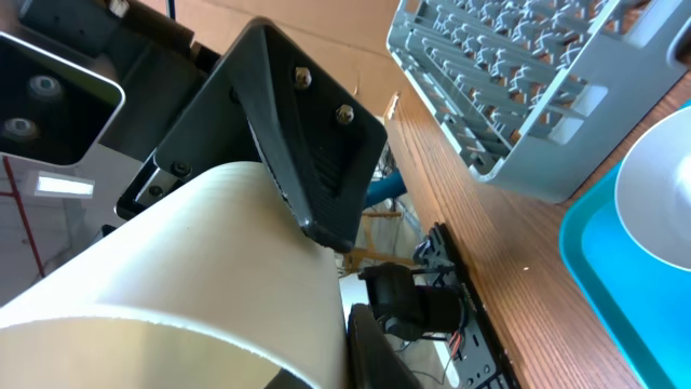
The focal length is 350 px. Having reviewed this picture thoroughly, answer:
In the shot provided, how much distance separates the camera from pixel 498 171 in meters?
0.35

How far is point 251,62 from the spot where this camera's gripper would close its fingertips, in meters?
0.08

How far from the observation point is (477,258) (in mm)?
504

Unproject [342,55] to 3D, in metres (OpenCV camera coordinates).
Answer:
(0.001, -0.335, 0.853)

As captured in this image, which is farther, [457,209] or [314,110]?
[457,209]

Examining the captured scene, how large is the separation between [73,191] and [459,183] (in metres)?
3.84

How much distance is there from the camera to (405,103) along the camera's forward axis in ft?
2.69

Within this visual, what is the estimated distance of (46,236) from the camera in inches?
133.82

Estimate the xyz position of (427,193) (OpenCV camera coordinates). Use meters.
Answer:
(0.160, 0.002, 0.665)

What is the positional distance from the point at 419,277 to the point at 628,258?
12.32 inches

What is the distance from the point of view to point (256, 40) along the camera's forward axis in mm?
110

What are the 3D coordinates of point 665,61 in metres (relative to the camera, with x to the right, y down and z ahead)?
(0.272, -0.111, 0.293)

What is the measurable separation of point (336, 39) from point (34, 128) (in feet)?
2.62

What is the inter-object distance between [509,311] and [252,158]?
412 mm

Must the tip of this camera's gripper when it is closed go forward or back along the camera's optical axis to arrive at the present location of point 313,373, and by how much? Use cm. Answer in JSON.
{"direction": "back", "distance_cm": 3.6}

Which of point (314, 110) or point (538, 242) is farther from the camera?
point (538, 242)

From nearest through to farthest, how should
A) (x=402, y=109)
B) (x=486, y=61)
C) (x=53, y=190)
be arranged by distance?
1. (x=486, y=61)
2. (x=402, y=109)
3. (x=53, y=190)

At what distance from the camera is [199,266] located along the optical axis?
5.7 centimetres

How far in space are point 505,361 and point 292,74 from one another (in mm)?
449

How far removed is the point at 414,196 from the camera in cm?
70.9

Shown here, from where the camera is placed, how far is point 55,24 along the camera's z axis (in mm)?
113

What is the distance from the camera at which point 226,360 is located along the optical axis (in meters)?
0.10

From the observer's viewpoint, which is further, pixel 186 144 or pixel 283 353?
pixel 186 144

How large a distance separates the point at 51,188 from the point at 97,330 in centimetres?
412.8

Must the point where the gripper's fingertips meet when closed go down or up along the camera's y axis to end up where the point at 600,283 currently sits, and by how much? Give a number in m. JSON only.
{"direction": "down", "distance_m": 0.052}

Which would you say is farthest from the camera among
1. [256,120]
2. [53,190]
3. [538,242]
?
[53,190]

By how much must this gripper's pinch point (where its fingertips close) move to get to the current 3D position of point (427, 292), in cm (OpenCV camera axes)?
(11.5, 10.0, 38.0)
